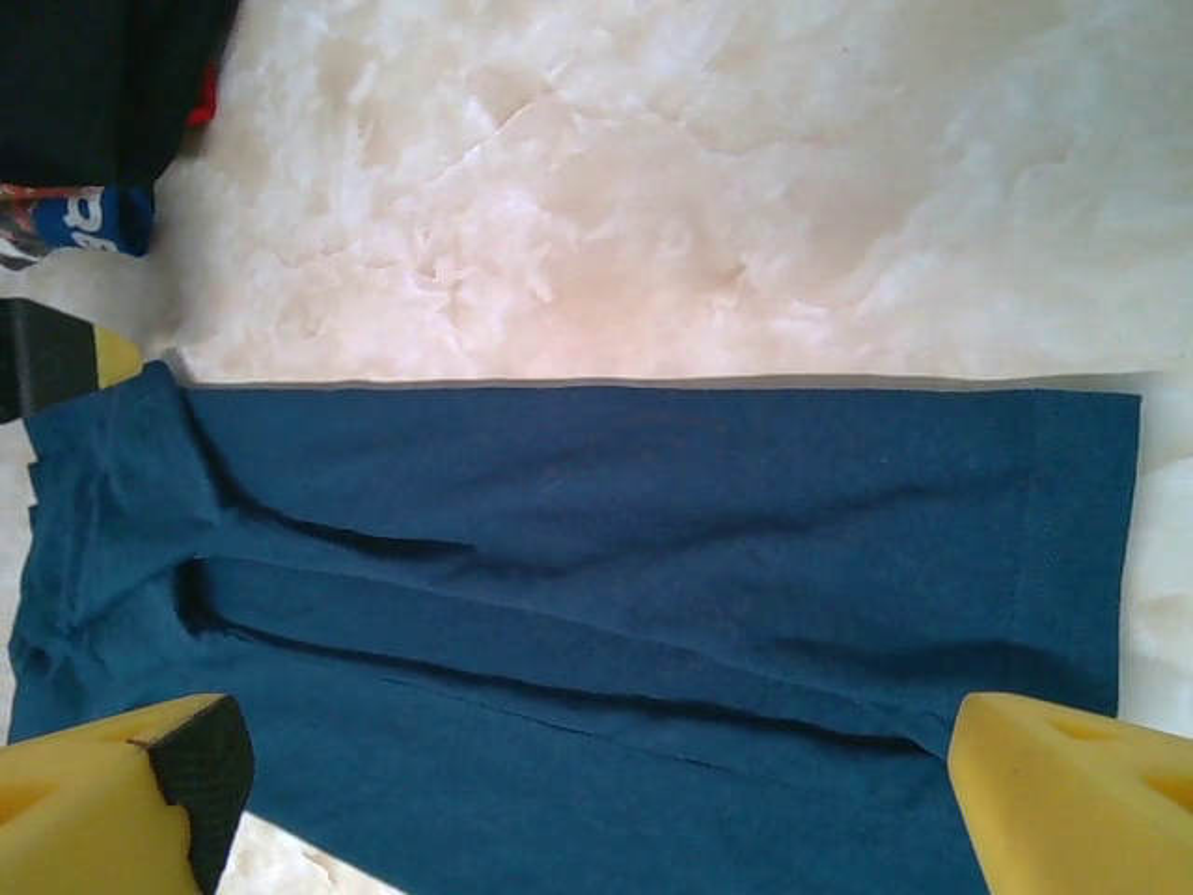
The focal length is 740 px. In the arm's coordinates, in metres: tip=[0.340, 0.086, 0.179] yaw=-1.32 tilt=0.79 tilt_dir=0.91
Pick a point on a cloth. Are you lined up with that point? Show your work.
Cloth: at (578, 638)
Spot straight below the gripper: (871, 629)
Error right in the picture ≈ -0.110 m
Error up in the picture ≈ -0.007 m
Picture right, in the arm's axes = (cos(yaw), sin(yaw)) = (cos(-1.32), sin(-1.32)) = (0.248, -0.969)
Picture up, in the arm's axes = (-sin(yaw), cos(yaw)) = (0.969, 0.248)
Move = error right × picture right + error up × picture up = -0.110 × (0.248, -0.969) + (-0.007) × (0.969, 0.248) = (-0.034, 0.105) m
Goal = tip + move = (0.340, 0.086) + (-0.034, 0.105) = (0.306, 0.191) m
Distance to move = √((-0.034)² + 0.105²) = 0.110 m
Lined up (within 0.02 m)? 0.110 ≥ 0.02, so no
